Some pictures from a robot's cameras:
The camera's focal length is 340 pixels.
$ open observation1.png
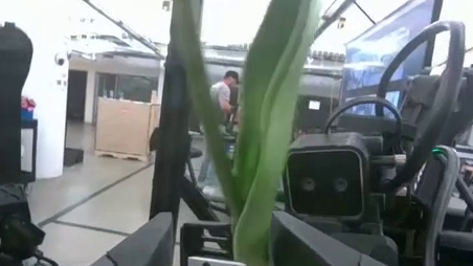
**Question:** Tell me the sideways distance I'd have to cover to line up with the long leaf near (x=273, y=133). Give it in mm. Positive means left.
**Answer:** -12

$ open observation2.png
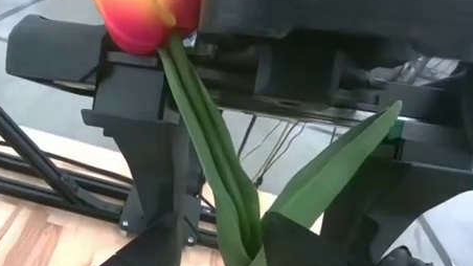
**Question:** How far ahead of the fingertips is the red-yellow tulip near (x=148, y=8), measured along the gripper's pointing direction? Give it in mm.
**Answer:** 6

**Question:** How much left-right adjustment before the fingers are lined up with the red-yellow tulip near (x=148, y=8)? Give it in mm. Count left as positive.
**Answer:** 22

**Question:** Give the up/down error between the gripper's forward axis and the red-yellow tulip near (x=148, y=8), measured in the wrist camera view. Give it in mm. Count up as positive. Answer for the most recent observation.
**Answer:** 63

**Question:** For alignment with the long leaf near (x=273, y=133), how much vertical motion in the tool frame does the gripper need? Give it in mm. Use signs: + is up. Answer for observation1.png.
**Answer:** 32

